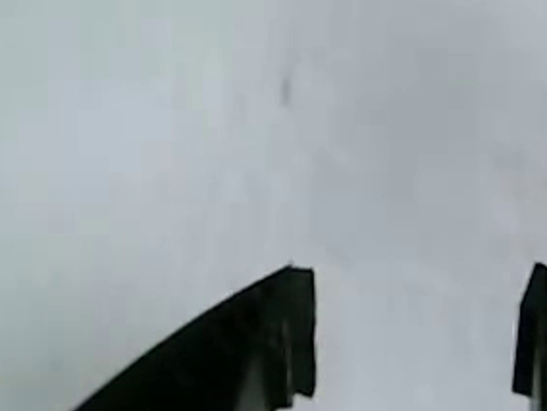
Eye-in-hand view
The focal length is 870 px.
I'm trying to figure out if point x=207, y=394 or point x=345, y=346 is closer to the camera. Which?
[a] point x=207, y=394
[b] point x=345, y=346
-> [a] point x=207, y=394
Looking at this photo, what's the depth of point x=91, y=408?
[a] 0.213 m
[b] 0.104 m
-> [b] 0.104 m
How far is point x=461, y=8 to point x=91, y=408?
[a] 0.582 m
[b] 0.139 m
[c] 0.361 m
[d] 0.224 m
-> [d] 0.224 m
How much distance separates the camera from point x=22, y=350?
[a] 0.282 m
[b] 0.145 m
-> [a] 0.282 m
